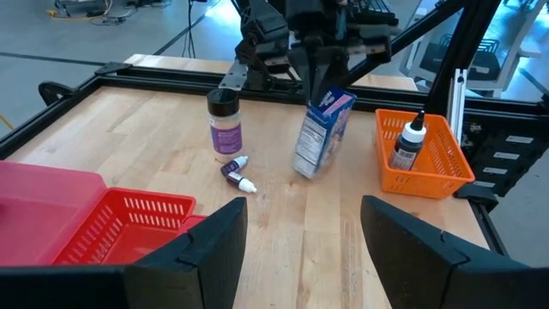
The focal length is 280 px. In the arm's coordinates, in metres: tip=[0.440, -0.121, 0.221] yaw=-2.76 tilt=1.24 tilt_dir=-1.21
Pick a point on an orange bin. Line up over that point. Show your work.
Orange bin: pixel (446, 167)
Spot straight below the gripper: below the picture
Offset right in the picture: about 0.256 m
Offset up in the picture: about 0.242 m
Picture right, in the arm's axes = (cos(yaw), sin(yaw)) = (cos(-2.76), sin(-2.76)) = (-0.928, -0.372)
Picture up, in the arm's axes = (-sin(yaw), cos(yaw)) = (0.372, -0.928)
Move = offset right * picture right + offset up * picture up = 0.256 * (-0.928, -0.372) + 0.242 * (0.372, -0.928) = (-0.148, -0.320) m
Target = tip + move = (0.440, -0.121) + (-0.148, -0.320) = (0.292, -0.441) m
Distance to move = sqrt((-0.148)^2 + (-0.320)^2) = 0.353 m
Lined up to begin with (within 0.02 m)? 0.353 >= 0.02, so no
